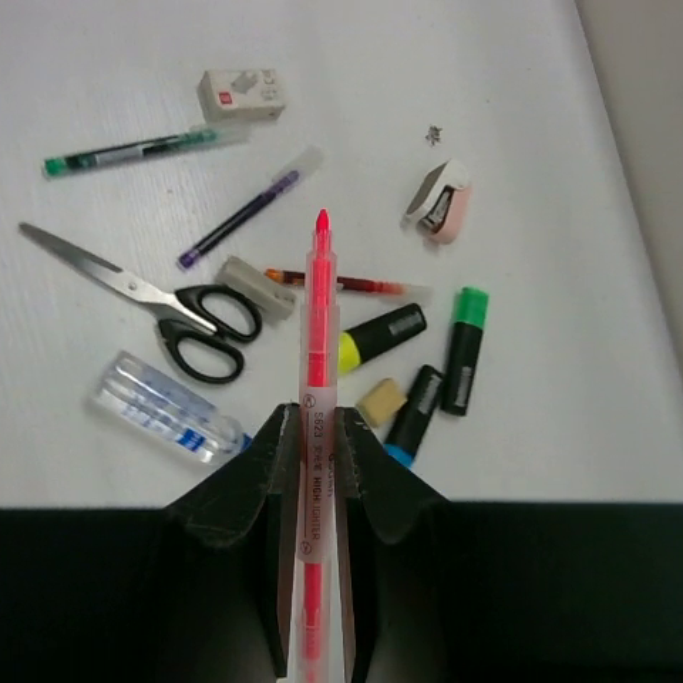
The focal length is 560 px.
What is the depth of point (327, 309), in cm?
14.2
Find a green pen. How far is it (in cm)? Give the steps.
Location: (208, 135)
Edges: (44, 168), (248, 129)
Apparent span = sqrt((248 - 44)^2 + (168 - 129)^2) = 208 px
Physical span: about 14.1 cm
Depth = focal length * physical span / apparent span = 560 * 14.1 / 208 = 38.0 cm
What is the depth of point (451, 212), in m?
0.449
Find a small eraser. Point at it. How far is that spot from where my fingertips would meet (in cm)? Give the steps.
Where the fingertips would meet: at (315, 417), depth: about 14.9 cm
Small eraser: at (384, 399), depth: about 40.5 cm
Forward = object depth - fingertip depth = 40.5 - 14.9 = 25.6 cm
Right of the fingertips: about 5.0 cm
Down from the fingertips: about 2.3 cm
Distance = sqrt(forward^2 + right^2 + down^2) = sqrt(25.6^2 + 5.0^2 + 2.3^2) = 26.2 cm
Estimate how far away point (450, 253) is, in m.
0.472
